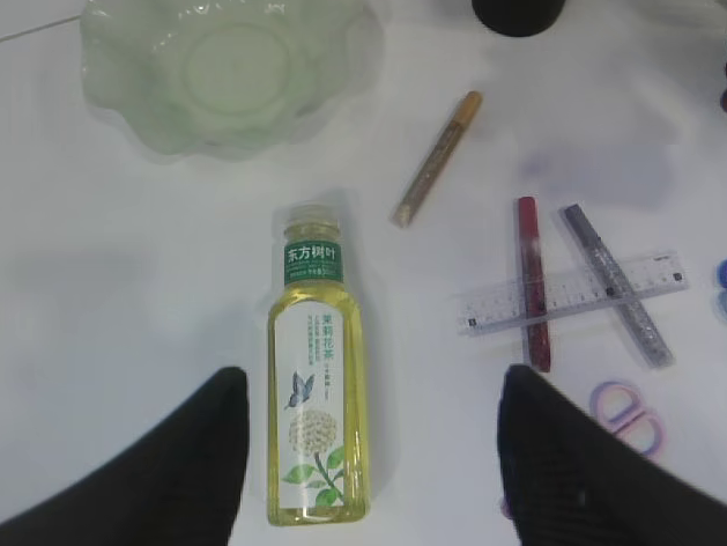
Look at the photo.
Between the surface at (x=702, y=396) and the surface at (x=306, y=17), what's closest to the camera?
the surface at (x=702, y=396)

How far does the camera sit from the surface at (x=292, y=181) (millimetres)?
roughly 453 mm

What's the depth of the surface at (x=336, y=278) in this frame (millimetres)?
roughly 386 mm

How much distance separates the camera from the pen holder at (x=519, y=14) (millimetres)?
roughly 467 mm

Taking depth into account, what's the distance between the pen holder at (x=519, y=14) and the surface at (x=96, y=181) (millimetres)?
roughly 371 mm

Depth estimate for the surface at (x=403, y=348), please. Measure in millimetres.
roughly 413 mm

